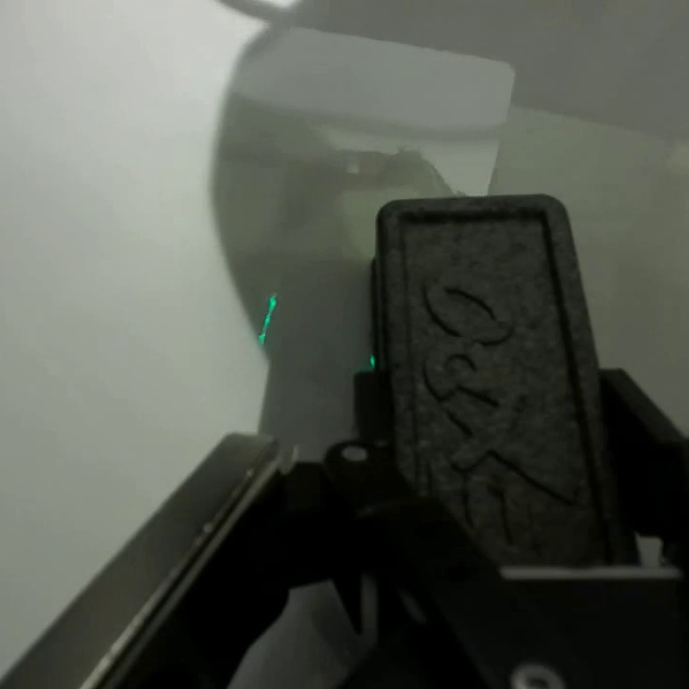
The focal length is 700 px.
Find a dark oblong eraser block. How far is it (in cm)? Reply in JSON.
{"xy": [485, 343], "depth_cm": 15.9}
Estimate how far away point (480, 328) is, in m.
0.161
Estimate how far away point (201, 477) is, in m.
0.115
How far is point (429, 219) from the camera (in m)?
0.178
